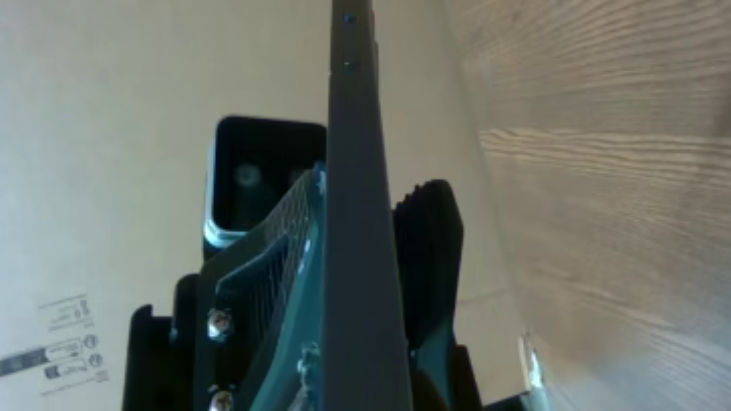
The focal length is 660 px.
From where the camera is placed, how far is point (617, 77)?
49.8 centimetres

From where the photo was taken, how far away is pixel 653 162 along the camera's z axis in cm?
48.5

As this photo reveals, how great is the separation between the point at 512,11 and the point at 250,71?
1.114ft

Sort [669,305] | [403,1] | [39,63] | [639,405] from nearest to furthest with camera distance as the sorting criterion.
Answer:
[669,305] → [639,405] → [39,63] → [403,1]

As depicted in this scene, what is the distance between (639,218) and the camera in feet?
1.740

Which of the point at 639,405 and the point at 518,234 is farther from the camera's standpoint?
the point at 518,234

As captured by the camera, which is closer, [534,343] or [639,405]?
[639,405]

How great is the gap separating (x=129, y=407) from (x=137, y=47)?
0.696m

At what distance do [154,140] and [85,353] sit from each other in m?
0.266

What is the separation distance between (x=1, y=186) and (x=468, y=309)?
59.8 cm

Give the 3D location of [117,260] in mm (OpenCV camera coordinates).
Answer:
(-297, 65, 802)

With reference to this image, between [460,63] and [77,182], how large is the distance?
19.51 inches

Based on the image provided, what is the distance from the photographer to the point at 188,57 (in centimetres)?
80.3

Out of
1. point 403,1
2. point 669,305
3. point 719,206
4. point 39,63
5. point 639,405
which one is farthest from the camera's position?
point 403,1

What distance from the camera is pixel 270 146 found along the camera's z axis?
22.7 cm

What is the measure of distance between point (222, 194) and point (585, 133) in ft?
1.434

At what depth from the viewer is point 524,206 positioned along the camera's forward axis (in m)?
0.777

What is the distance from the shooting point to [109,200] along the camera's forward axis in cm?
79.7

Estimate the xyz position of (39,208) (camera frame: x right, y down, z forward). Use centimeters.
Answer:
(-38.4, 0.2, 78.2)

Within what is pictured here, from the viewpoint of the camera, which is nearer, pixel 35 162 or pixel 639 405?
pixel 639 405

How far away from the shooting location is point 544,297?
802 millimetres

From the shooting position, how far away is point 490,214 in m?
0.882

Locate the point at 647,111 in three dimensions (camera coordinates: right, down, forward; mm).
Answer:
(209, -70, 474)
